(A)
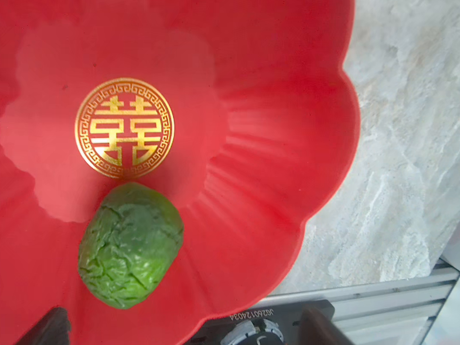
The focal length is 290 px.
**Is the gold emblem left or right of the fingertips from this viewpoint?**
left

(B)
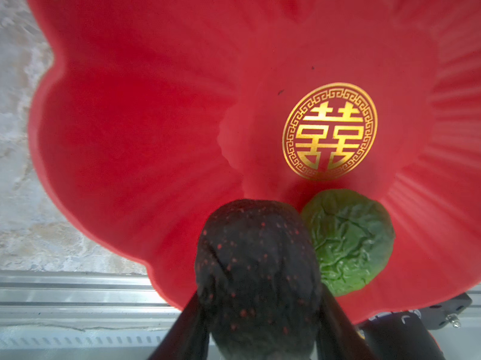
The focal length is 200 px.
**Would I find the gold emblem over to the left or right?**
right

